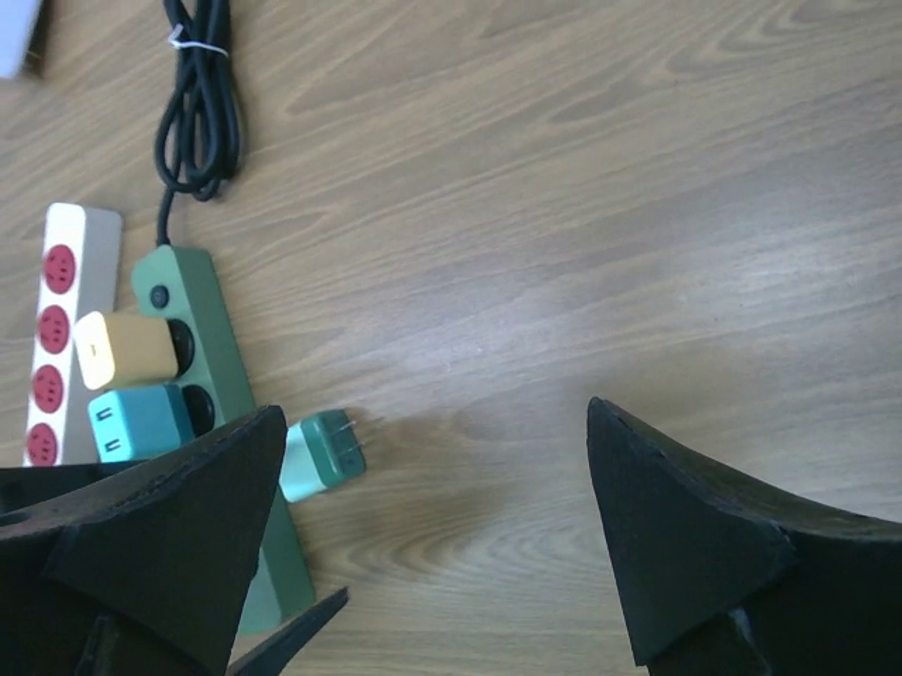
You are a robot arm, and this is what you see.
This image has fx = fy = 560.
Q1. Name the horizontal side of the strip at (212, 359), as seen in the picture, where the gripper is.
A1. right

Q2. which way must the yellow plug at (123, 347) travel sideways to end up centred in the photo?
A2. right

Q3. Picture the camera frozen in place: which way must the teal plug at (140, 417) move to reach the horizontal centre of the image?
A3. right

